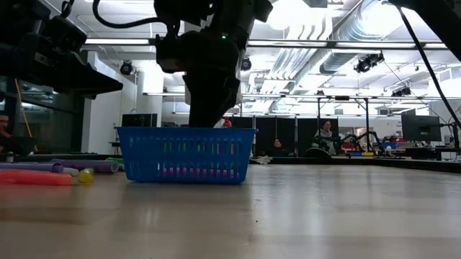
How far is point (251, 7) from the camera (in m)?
0.31
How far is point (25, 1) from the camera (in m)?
0.37
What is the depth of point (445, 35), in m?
0.37
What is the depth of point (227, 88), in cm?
26.7
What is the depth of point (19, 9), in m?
0.36
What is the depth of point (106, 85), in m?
0.38
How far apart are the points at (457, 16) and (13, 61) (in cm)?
61.1
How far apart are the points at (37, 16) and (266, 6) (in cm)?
37.4
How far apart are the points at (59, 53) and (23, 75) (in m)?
0.07
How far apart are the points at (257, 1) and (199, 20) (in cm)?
8.5
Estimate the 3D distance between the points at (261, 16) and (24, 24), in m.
0.37
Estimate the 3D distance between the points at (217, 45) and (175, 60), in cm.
10.2
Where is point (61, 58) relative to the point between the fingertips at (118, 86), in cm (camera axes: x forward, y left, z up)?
-4.7, 6.1, 3.3
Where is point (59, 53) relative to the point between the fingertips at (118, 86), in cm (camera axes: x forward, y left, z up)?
-4.6, 6.5, 4.0
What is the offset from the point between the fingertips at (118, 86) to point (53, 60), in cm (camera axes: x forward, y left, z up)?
-5.0, 7.0, 3.0
